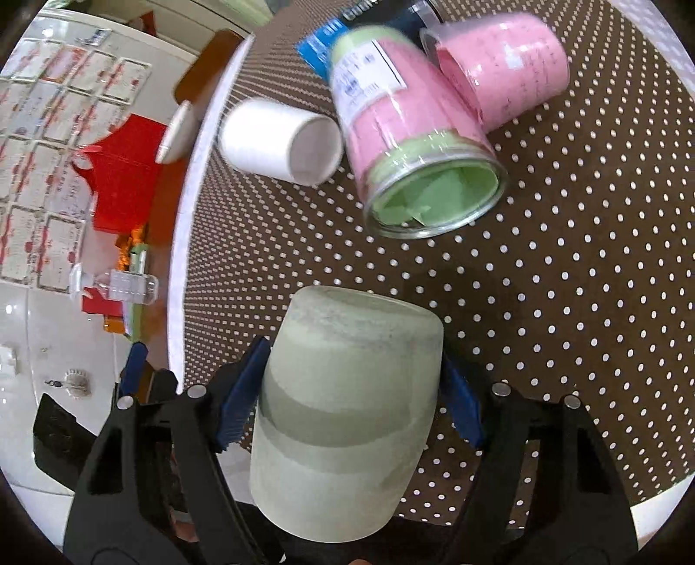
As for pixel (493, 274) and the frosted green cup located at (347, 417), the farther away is pixel (493, 274).
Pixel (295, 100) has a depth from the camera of 250 mm.
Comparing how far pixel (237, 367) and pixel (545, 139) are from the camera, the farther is pixel (545, 139).
